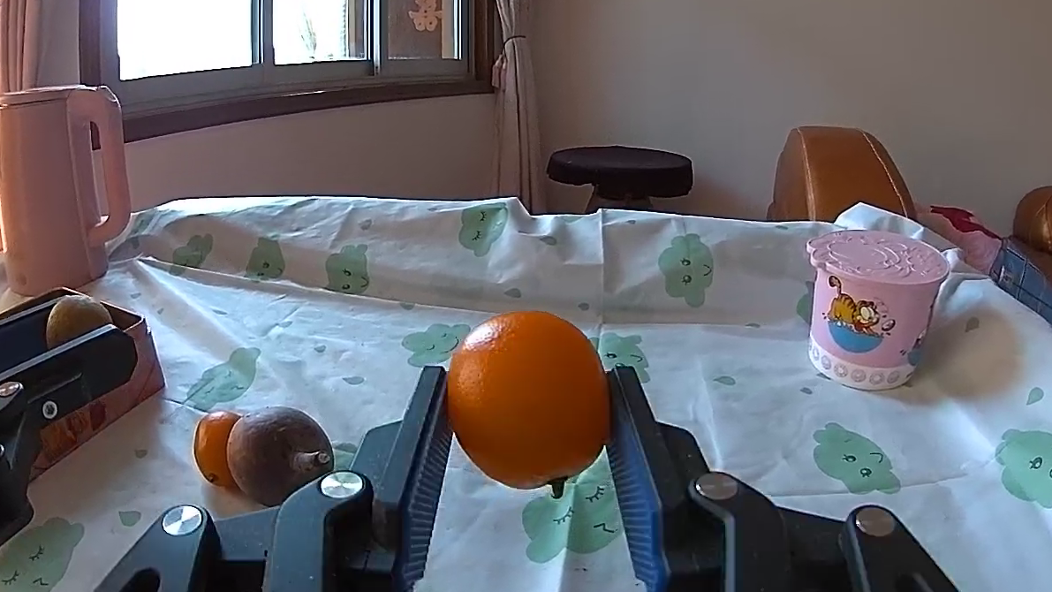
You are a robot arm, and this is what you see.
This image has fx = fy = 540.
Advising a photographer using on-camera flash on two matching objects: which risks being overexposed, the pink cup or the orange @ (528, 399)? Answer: The orange.
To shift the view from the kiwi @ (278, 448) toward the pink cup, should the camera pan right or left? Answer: Right.
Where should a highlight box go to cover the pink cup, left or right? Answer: Right.
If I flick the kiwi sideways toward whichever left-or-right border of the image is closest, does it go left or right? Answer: Left.
